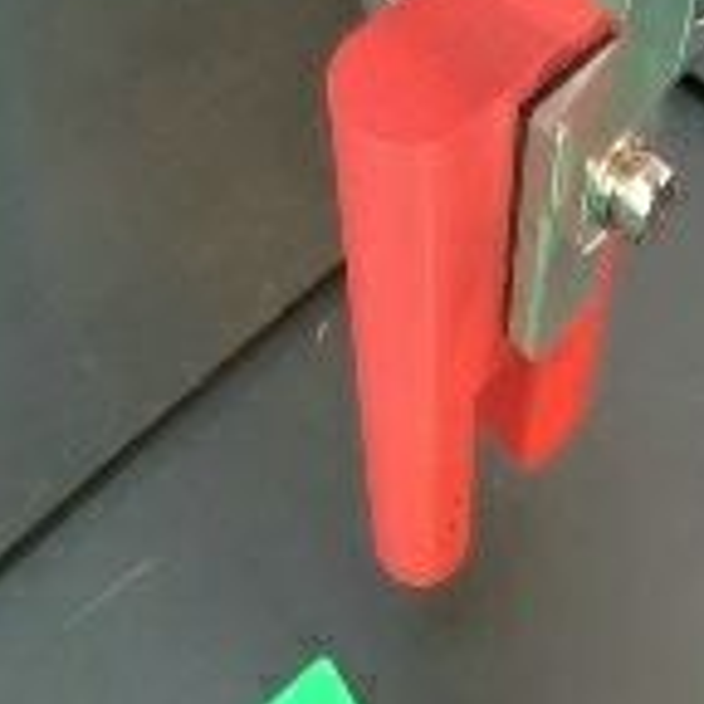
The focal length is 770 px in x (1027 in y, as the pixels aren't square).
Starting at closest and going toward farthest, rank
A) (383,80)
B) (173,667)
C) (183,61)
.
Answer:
(383,80) → (173,667) → (183,61)

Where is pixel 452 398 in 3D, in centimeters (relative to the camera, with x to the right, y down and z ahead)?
(2.1, 0.7, 15.9)

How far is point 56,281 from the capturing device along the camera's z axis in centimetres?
25.0

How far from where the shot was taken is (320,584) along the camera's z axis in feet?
0.79

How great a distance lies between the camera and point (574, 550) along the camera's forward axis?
0.24m

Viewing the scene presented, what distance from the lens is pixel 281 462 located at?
0.860 ft

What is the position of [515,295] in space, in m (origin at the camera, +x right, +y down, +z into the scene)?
(0.032, -0.008, 0.149)

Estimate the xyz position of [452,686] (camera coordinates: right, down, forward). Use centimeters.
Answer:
(2.9, 7.4, 22.0)

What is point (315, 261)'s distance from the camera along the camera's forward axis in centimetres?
28.6

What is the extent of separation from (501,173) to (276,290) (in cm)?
15.7

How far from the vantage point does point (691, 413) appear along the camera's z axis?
0.26 metres

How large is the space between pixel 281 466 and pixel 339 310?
0.177 feet

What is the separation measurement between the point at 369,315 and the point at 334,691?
0.224ft

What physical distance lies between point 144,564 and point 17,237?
0.08 meters

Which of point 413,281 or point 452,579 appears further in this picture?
point 452,579

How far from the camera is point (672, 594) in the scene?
22.6 cm

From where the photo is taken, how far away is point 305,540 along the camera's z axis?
24.8 centimetres

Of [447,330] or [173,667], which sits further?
[173,667]

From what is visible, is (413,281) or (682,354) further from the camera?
(682,354)

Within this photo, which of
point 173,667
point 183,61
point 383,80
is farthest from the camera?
point 183,61

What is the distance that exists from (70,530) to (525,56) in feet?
0.64

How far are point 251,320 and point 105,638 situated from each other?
92mm

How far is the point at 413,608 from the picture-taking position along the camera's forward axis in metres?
0.23
